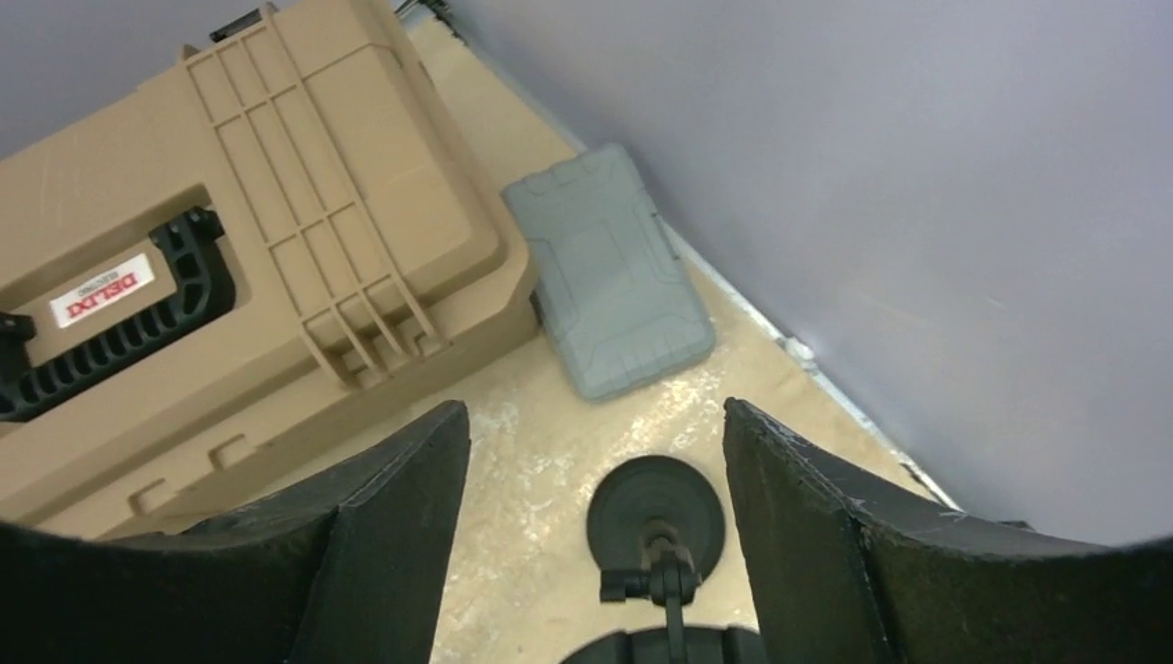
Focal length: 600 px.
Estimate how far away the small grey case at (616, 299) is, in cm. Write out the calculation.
Real span ≈ 19.9 cm
Opposite edges: (559, 164), (652, 381)
Span in the image = √((652 − 559)² + (381 − 164)²) = 236 px
Distance from the camera = focal length × real span / span in the image = 600 × 19.9 / 236 = 50.6 cm
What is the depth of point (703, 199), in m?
0.497
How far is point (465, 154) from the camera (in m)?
0.345
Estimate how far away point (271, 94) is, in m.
0.336
